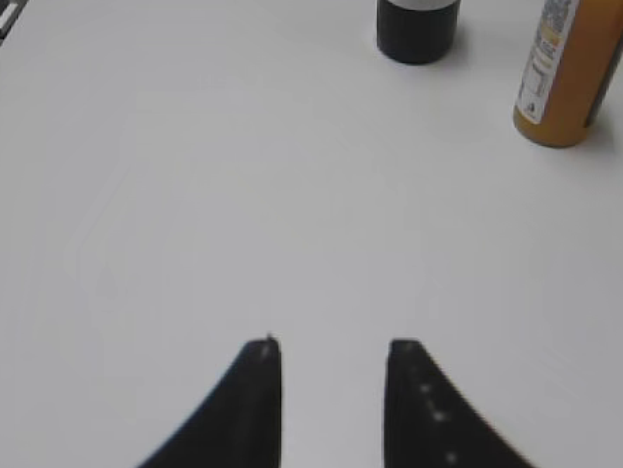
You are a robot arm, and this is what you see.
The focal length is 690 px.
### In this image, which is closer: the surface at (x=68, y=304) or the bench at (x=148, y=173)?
surface at (x=68, y=304)

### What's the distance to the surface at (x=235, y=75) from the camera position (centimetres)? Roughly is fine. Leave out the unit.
53

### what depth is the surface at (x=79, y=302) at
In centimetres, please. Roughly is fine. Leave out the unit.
41

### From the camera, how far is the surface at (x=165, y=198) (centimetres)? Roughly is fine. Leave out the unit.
46

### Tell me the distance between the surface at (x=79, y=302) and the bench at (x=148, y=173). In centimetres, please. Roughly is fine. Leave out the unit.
11

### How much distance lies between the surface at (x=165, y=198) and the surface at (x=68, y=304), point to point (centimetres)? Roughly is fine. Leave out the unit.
9

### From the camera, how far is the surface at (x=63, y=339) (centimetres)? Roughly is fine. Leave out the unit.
39

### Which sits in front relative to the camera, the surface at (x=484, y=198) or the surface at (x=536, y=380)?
surface at (x=536, y=380)

